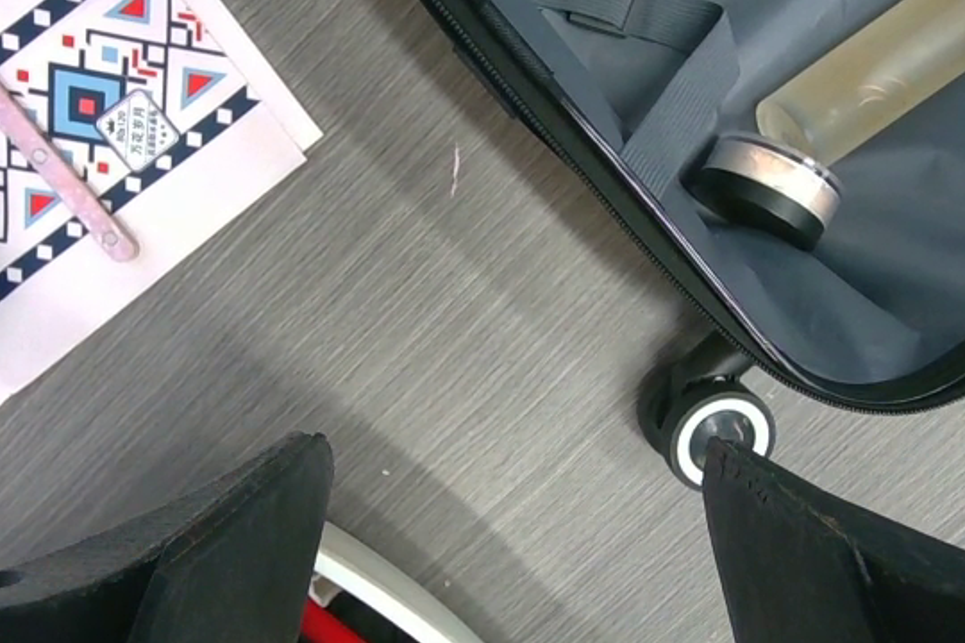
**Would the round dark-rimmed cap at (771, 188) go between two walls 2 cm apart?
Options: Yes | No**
No

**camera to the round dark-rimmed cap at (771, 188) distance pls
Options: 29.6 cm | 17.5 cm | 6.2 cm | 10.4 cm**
29.6 cm

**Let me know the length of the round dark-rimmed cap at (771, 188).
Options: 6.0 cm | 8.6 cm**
6.0 cm

